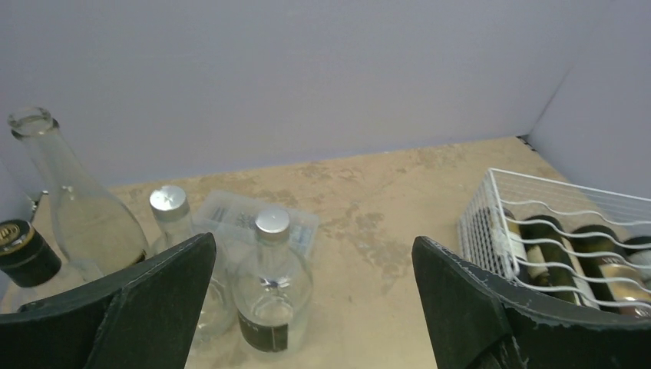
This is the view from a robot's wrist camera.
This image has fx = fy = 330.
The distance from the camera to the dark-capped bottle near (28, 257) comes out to 9 inches.
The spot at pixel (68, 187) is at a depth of 13 inches.
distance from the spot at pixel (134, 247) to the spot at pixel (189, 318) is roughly 13 inches
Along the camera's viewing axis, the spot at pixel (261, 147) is 27 inches out.
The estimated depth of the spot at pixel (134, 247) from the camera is 16 inches.
